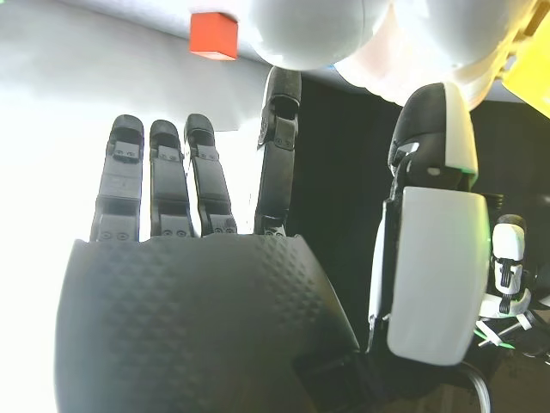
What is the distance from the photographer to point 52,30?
27.0cm

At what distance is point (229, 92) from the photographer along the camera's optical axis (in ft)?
1.539

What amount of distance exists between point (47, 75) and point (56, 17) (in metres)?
0.057

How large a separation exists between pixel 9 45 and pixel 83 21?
0.248 ft

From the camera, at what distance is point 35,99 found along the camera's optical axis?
271 mm

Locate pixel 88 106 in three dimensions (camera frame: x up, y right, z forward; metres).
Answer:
(0.133, -0.216, 0.310)

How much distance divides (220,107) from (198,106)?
0.043 meters

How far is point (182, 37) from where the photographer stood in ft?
1.269

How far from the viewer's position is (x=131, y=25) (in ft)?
1.086

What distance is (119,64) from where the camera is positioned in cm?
32.6

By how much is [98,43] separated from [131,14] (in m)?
0.048

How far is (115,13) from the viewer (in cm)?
30.0

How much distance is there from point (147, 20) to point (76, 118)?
0.452ft

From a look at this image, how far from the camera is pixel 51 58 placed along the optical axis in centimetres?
27.4

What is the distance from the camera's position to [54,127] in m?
0.291

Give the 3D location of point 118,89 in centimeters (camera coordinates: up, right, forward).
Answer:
(16.2, -19.5, 33.0)

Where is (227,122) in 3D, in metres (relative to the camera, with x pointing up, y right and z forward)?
(0.173, -0.094, 0.475)

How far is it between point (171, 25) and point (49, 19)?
4.82 inches
